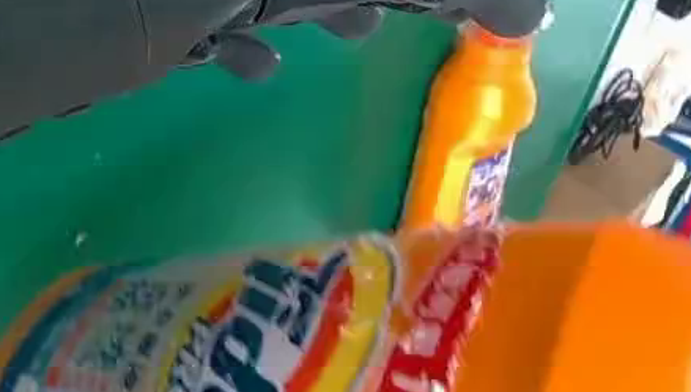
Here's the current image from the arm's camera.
Depth to point (x=189, y=244), please. Reply in plain English.
Depth: 35.8 cm.
How far into the scene is point (x=386, y=41), counting from the camera? Reply in plain English.
Point (x=386, y=41) sits about 39.3 cm away.
What depth would a depth sensor at the camera report for point (x=221, y=82)? Reply in plain English.
Roughly 31.2 cm from the viewpoint.
Camera-to-point (x=403, y=202) range? Reply in plain English.
Close to 52.3 cm.
